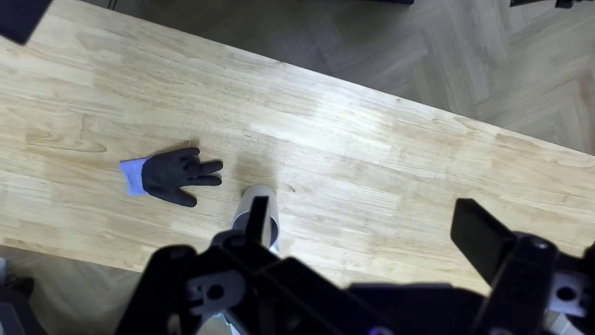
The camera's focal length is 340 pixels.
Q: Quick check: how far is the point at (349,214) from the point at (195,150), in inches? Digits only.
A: 13.3
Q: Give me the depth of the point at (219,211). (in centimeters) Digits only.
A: 70.7
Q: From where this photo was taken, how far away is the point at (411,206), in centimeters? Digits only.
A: 72.3
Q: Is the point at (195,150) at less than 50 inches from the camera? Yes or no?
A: yes
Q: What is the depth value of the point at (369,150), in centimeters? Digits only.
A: 67.5
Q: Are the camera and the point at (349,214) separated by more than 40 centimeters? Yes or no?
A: yes
